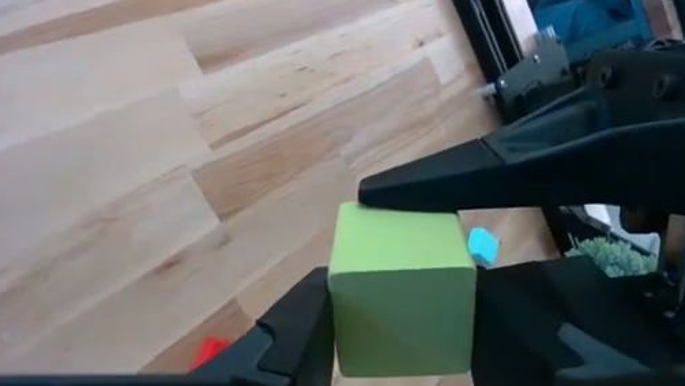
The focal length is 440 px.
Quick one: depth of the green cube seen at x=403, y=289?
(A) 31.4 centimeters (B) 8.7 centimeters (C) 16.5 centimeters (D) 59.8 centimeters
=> B
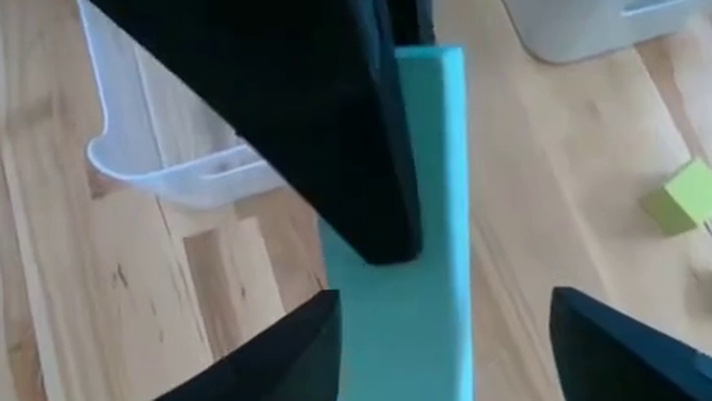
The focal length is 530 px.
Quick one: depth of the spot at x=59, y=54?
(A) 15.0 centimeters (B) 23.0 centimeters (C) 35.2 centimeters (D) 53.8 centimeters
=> C
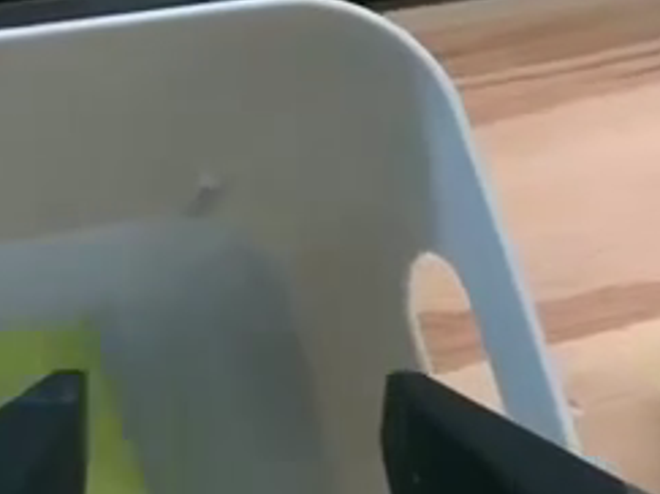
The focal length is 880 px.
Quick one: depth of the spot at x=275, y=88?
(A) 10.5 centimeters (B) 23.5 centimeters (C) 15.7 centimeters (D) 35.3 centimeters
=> C
